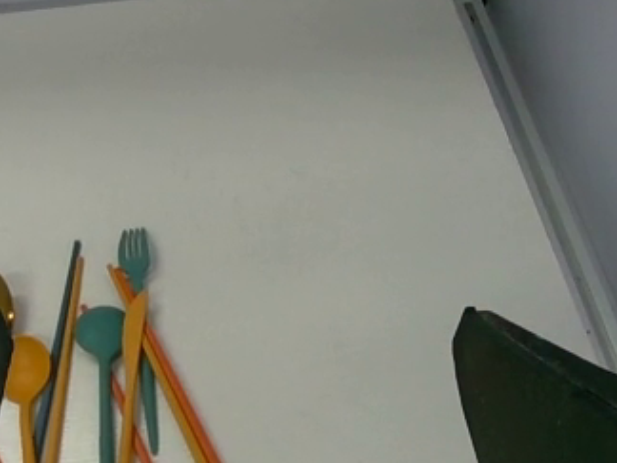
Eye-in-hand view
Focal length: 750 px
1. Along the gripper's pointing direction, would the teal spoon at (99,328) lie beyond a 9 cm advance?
Yep.
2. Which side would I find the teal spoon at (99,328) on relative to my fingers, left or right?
With respect to the fingers, the teal spoon at (99,328) is located on the left.
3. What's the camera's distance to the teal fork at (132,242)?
Along the camera's viewing axis, the teal fork at (132,242) is 56.3 cm out.
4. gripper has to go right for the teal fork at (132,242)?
Nope.
